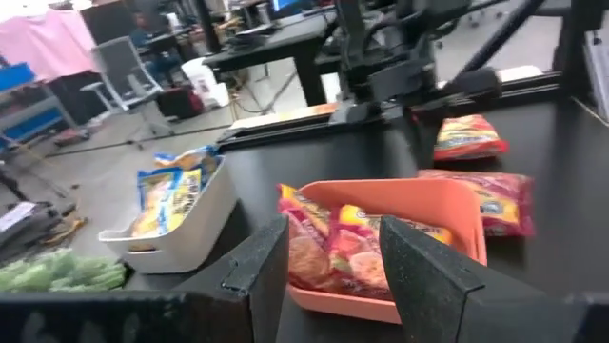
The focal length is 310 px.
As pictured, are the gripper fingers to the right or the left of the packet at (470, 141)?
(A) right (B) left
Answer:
B
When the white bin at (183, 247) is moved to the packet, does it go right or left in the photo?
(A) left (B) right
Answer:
B
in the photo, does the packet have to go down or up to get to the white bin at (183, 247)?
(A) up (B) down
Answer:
B
